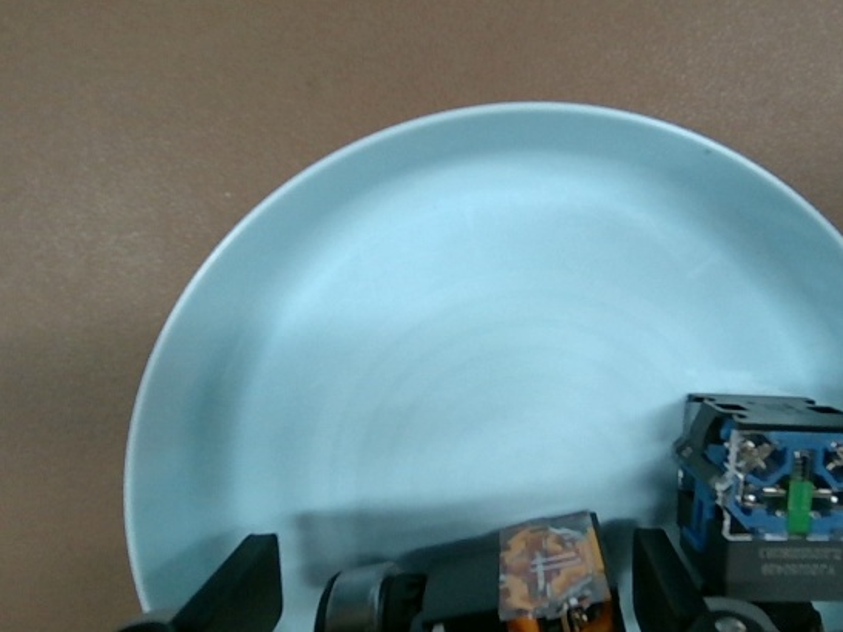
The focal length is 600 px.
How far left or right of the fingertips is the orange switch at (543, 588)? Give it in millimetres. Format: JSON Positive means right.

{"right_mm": 20}

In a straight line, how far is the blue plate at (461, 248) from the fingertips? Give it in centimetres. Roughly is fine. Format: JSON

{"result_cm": 8}

